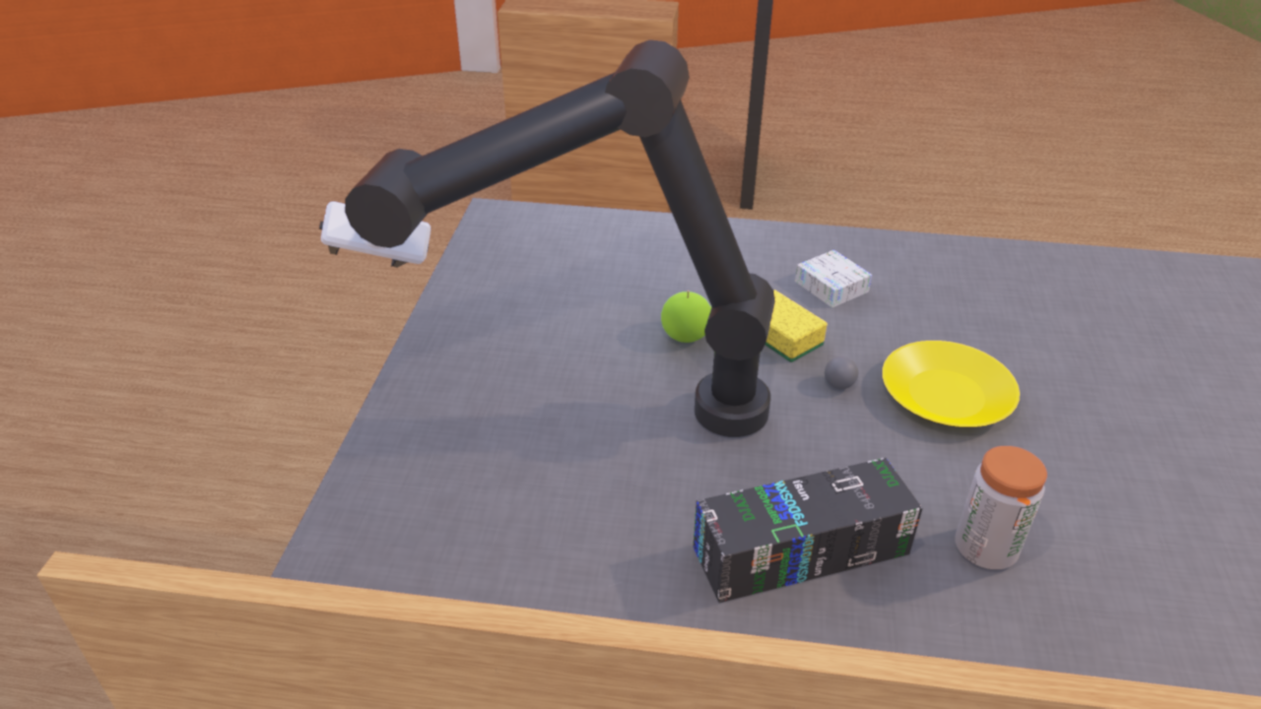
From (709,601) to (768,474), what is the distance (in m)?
0.18

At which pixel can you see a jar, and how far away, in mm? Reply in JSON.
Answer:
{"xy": [1001, 507], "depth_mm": 896}

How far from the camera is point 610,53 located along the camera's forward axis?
274.0cm

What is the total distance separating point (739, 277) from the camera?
0.99 m

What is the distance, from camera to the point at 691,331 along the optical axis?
3.932 feet

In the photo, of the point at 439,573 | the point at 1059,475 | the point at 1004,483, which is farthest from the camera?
the point at 1059,475

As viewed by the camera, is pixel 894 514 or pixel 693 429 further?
pixel 693 429

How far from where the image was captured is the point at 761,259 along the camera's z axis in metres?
1.39

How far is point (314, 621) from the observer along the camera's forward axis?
0.62 meters

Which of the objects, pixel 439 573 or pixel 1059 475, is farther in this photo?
pixel 1059 475

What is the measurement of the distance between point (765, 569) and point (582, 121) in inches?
17.60

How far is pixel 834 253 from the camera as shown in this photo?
1345mm

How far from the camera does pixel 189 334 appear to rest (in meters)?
2.63

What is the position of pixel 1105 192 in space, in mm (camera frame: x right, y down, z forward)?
(1600, -546, 3273)

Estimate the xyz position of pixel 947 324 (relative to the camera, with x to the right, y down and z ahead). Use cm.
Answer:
(41.3, -3.9, 126.7)

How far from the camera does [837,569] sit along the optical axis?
944mm

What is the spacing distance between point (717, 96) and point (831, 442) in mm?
2991

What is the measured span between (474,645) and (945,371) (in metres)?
0.77
